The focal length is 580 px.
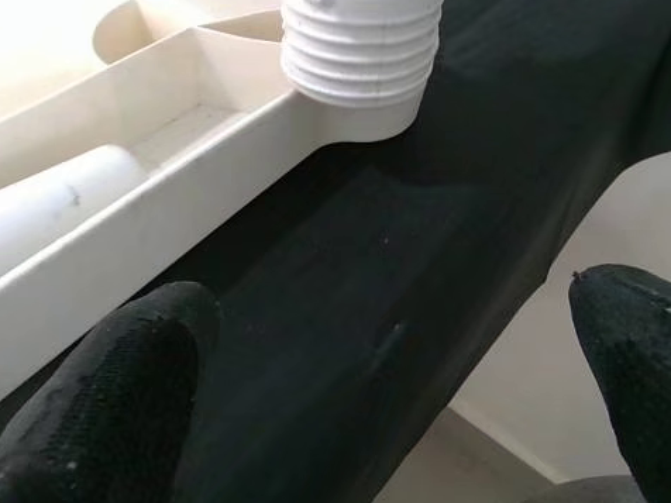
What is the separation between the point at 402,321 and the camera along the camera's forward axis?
23.0 centimetres

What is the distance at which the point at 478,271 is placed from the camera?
25.8 centimetres

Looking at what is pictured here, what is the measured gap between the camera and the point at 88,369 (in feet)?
0.23

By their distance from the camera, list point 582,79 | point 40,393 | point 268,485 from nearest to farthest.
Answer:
1. point 40,393
2. point 268,485
3. point 582,79

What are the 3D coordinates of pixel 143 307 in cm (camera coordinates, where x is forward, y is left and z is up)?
(8.5, 2.8, -0.8)

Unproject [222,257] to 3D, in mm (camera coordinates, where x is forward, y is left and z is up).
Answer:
(236, 46, -2)

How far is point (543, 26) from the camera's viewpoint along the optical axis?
0.38 m

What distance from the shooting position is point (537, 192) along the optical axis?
0.29 meters

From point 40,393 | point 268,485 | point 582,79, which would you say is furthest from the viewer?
point 582,79

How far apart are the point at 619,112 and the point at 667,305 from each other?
1.045 feet

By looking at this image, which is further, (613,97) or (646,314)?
(613,97)

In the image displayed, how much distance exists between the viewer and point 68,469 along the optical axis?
0.06 metres

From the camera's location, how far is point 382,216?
0.26 metres

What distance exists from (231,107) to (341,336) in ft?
0.44

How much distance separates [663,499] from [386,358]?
150 millimetres

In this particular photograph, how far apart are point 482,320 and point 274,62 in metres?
0.15

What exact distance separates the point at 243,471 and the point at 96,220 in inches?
3.61

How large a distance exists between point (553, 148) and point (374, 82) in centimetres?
12.9

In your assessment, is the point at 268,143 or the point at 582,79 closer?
the point at 268,143

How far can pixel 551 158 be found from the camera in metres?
0.30

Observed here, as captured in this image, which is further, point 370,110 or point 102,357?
point 370,110

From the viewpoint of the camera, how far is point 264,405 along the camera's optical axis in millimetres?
202

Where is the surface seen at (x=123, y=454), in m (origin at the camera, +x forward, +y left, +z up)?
(0.069, 0.025, -0.024)
